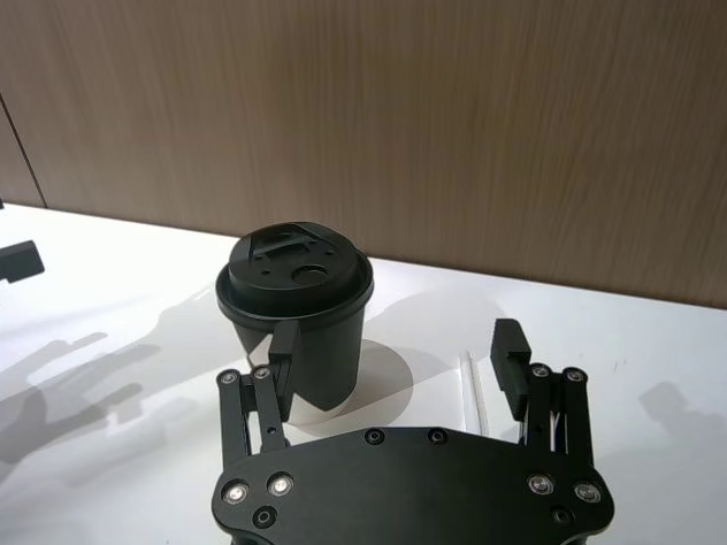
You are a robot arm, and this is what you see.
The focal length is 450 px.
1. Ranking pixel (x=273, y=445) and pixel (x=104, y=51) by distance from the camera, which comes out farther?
pixel (x=104, y=51)
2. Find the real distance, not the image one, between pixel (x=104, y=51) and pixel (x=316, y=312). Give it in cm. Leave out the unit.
40.0
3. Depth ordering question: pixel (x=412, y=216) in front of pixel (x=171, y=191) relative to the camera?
yep
